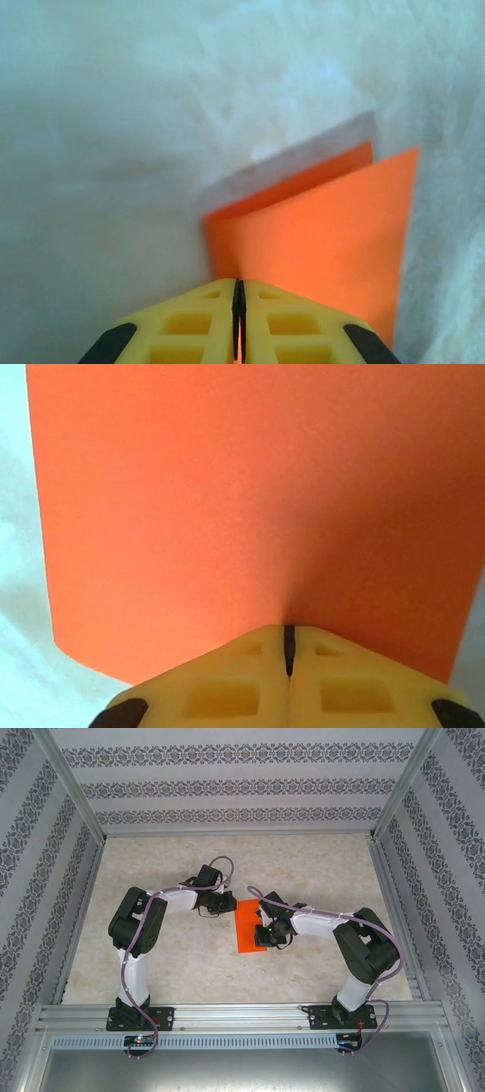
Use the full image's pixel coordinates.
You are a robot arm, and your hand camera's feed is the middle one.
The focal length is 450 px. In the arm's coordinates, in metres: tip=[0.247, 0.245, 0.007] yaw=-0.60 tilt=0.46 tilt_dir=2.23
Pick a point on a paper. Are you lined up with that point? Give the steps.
Paper: at (291, 406)
Where the gripper would land: (294, 647)
Offset right in the picture ≈ -0.001 m
Offset up in the picture ≈ 0.050 m
Picture right, in the arm's axes = (cos(yaw), sin(yaw)) = (cos(-0.60), sin(-0.60)) = (0.825, -0.565)
Picture up, in the arm's axes = (-sin(yaw), cos(yaw)) = (0.565, 0.825)
Move = offset right * picture right + offset up * picture up = -0.001 * (0.825, -0.565) + 0.050 * (0.565, 0.825) = (0.027, 0.042) m
Goal = tip + move = (0.247, 0.245) + (0.027, 0.042) = (0.274, 0.287) m
Length of the move = sqrt(0.027^2 + 0.042^2) = 0.050 m
Lined up (within 0.02 m)? 0.050 >= 0.02, so no
